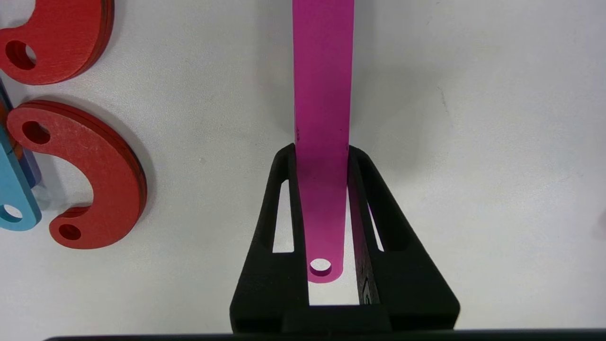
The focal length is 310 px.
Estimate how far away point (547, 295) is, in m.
0.181
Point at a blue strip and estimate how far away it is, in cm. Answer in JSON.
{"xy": [14, 199], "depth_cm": 12.9}
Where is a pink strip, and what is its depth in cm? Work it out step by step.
Location: (323, 95)
Opposite edges: (295, 141), (348, 141)
Apparent span = 348 - 295 = 53 px
Real span ~ 1.9 cm
Distance = focal length * real span / apparent span = 310 * 1.9 / 53 = 11.1 cm
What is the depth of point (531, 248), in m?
0.163
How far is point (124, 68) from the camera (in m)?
0.115
